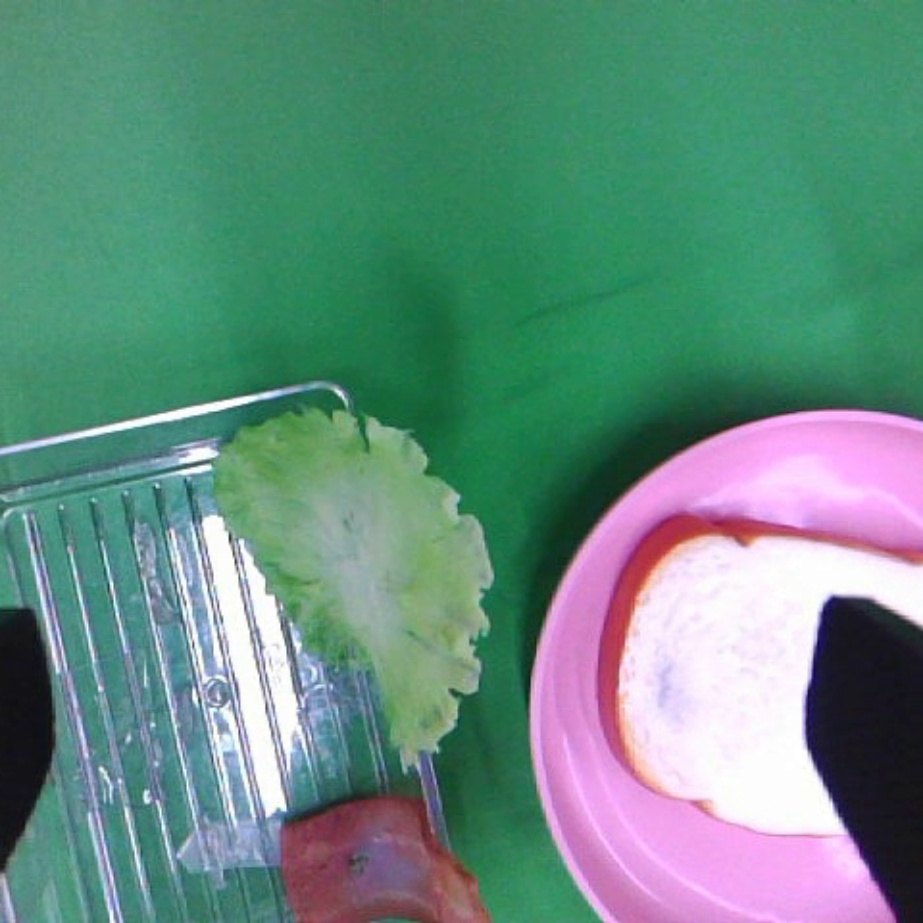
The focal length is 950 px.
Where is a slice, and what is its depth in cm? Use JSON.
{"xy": [716, 600], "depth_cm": 32.2}
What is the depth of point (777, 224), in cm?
35.2
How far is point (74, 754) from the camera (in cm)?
32.8
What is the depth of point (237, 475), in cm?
29.8
